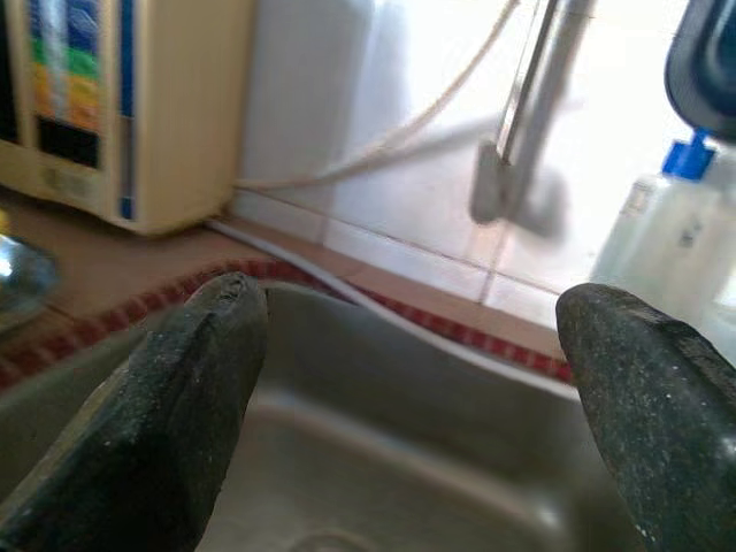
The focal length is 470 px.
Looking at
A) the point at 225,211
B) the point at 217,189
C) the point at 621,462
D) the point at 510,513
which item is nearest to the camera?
the point at 621,462

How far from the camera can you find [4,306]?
25.6 cm

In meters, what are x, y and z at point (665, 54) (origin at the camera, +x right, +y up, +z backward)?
(0.252, 0.179, -0.384)

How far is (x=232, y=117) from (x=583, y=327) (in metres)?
0.465

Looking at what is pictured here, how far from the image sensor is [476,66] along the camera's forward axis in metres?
0.431

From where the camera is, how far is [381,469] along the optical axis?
0.450 m

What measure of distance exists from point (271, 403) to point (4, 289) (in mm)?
271

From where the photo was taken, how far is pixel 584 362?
91 mm

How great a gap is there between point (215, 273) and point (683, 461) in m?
0.403

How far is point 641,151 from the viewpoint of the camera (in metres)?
0.407

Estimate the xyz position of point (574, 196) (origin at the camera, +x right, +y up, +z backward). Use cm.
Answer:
(19.7, 6.8, -43.4)

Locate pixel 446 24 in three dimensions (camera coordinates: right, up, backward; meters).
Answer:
(0.076, 0.229, -0.432)

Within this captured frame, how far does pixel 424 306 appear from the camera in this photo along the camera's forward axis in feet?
1.498

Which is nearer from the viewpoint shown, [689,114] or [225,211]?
[689,114]

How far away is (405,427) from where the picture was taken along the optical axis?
1.485ft

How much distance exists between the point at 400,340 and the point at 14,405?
0.284 metres

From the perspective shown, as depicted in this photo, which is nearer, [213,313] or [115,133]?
[213,313]

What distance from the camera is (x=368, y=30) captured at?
1.500 feet

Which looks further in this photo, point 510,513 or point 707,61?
point 510,513

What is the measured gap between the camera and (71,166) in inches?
15.68

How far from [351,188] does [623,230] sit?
267 millimetres

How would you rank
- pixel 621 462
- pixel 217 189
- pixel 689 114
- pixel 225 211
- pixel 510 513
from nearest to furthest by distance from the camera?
1. pixel 621 462
2. pixel 689 114
3. pixel 510 513
4. pixel 217 189
5. pixel 225 211
